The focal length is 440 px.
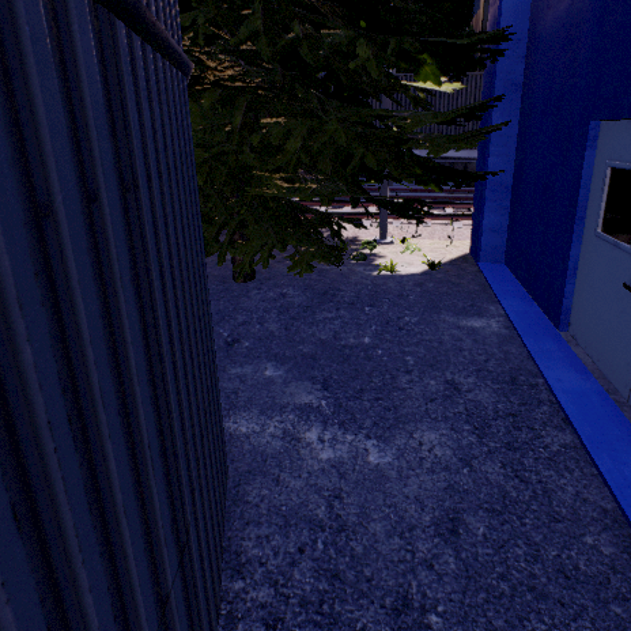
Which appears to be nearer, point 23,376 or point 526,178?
point 23,376

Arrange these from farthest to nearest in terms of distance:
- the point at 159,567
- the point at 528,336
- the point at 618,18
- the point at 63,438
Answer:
the point at 528,336 → the point at 618,18 → the point at 159,567 → the point at 63,438

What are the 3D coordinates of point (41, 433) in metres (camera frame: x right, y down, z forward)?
(-0.50, 0.21, 0.90)

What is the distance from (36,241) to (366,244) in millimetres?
8402

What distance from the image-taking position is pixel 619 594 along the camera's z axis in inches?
95.4

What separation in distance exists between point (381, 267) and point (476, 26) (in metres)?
16.7

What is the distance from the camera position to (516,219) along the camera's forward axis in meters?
7.07

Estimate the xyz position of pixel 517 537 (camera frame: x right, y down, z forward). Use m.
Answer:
(1.28, 1.38, 2.79)

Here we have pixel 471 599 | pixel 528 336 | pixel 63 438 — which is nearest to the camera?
pixel 63 438

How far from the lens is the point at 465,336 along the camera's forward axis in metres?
5.32

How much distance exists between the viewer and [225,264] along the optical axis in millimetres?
8536

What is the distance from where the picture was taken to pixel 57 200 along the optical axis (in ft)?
3.00

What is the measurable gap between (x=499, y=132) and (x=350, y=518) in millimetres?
6722

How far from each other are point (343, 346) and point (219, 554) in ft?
9.38

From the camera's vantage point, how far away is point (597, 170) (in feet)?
14.1

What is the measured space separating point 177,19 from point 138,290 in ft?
5.73

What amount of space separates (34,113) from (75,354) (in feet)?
1.60

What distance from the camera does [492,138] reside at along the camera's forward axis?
23.2ft

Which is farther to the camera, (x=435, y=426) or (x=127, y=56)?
(x=435, y=426)

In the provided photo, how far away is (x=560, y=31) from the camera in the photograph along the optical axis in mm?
4964

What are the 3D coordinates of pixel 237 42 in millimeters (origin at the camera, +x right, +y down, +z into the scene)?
(-850, -3019, 4592)

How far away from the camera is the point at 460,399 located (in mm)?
4144

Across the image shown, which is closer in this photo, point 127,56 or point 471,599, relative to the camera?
point 127,56
